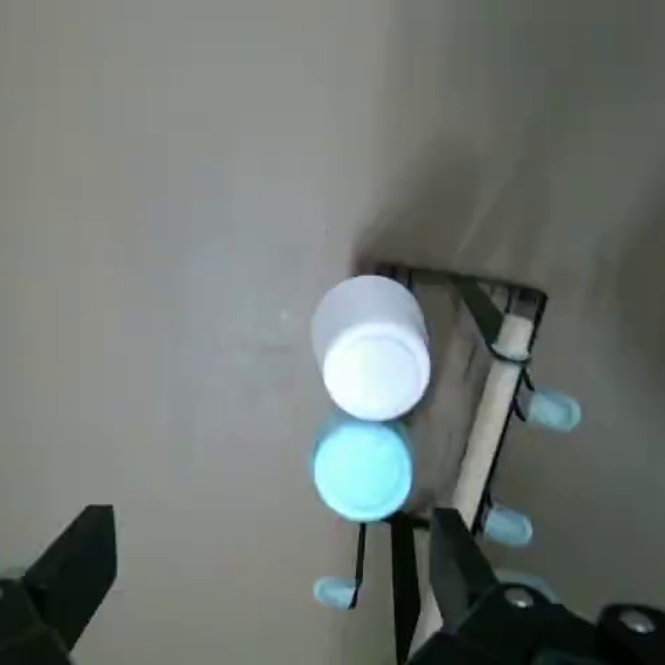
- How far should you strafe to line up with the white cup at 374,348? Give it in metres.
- Right 0.042 m.
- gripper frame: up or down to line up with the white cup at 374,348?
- Up.
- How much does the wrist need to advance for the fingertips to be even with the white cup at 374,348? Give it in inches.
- 5.0 in.
